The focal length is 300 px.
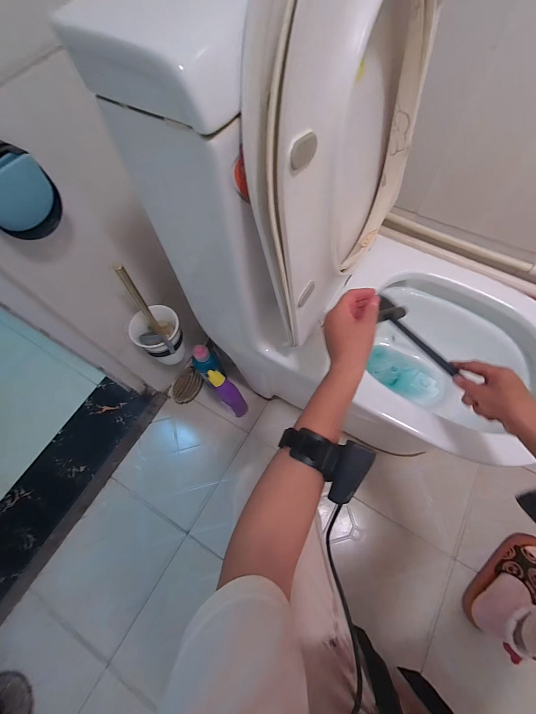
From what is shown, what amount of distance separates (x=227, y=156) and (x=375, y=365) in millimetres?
589

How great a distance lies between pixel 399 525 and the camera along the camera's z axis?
30.14 inches

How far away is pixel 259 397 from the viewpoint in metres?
0.898

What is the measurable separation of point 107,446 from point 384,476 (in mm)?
751

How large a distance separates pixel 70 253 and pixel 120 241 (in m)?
0.094

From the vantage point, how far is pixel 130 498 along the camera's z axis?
0.802 m

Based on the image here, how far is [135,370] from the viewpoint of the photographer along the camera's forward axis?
2.566 feet

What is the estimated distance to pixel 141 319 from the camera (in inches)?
25.78

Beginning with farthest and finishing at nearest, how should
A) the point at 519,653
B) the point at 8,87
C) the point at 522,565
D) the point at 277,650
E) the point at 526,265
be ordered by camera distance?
the point at 526,265
the point at 522,565
the point at 519,653
the point at 8,87
the point at 277,650

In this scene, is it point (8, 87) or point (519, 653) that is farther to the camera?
point (519, 653)

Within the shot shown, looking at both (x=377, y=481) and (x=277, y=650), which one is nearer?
(x=277, y=650)

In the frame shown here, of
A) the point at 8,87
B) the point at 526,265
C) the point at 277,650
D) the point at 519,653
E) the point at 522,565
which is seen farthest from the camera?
the point at 526,265

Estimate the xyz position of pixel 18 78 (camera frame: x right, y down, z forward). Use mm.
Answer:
(-312, -349, 377)

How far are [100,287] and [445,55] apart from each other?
76.7 centimetres

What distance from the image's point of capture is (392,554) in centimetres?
74.0

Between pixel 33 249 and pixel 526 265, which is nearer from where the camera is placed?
pixel 33 249

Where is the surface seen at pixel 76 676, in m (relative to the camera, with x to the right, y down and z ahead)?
(-0.417, 0.696, 0.655)

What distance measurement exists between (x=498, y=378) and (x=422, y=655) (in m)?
0.668

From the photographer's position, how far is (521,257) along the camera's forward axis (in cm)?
75.6

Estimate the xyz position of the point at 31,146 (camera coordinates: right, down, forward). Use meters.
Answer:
(-0.313, -0.279, 0.398)

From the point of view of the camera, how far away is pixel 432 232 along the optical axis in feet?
2.676

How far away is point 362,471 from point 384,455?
0.542 m

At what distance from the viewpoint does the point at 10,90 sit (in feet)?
1.214
